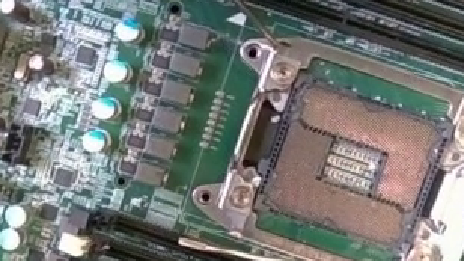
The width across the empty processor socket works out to six centimetres.
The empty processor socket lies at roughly twenty-two centimetres from the camera.
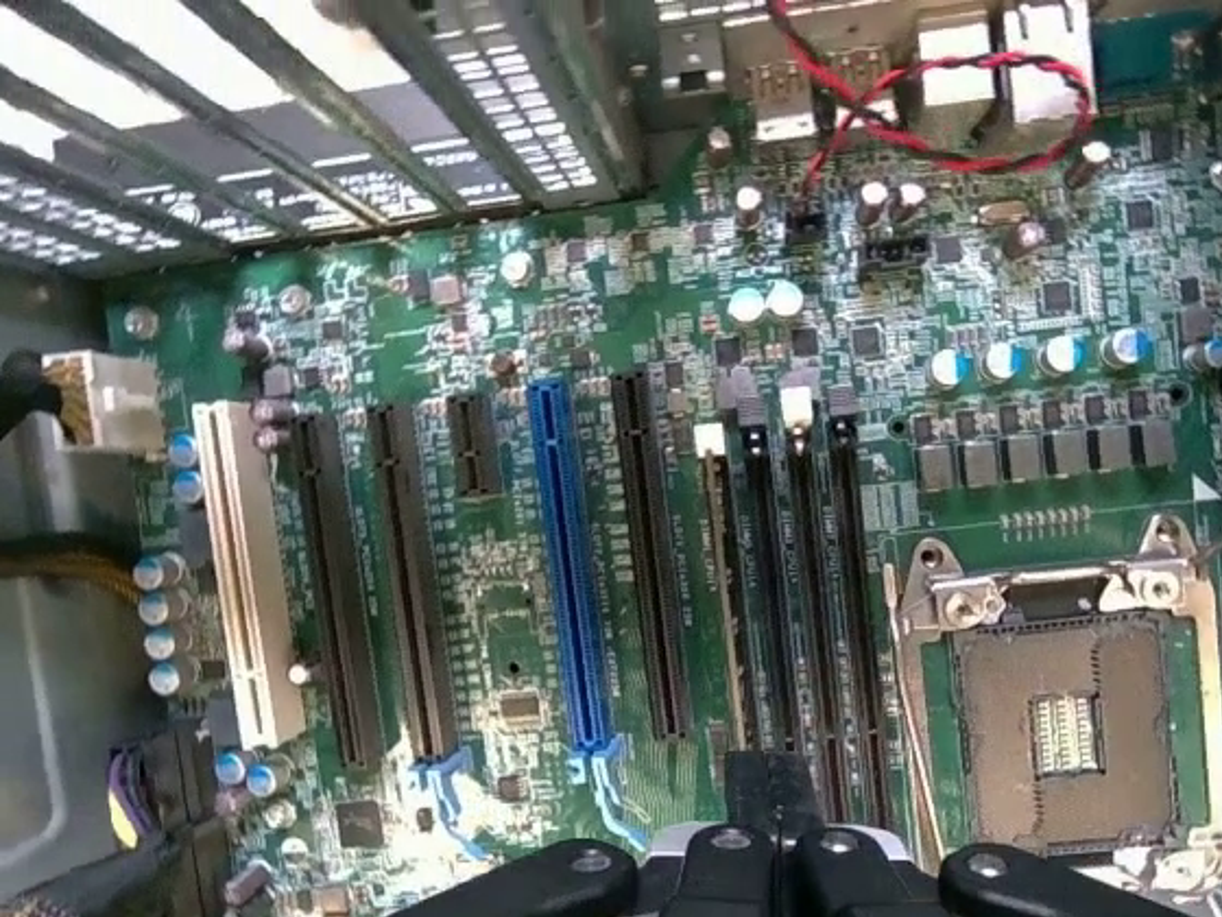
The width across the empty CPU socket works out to five centimetres.
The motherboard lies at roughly twenty-one centimetres from the camera.
